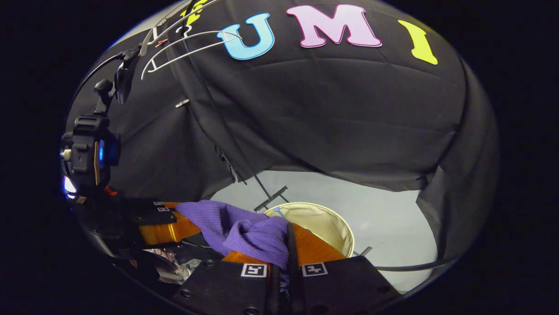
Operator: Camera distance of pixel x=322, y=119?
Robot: ~0.673 m
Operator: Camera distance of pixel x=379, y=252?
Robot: ~0.475 m
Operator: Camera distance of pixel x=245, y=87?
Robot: ~0.703 m
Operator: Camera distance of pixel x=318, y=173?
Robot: ~1.000 m
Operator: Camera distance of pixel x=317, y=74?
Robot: ~0.516 m
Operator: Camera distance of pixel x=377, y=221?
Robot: ~0.620 m
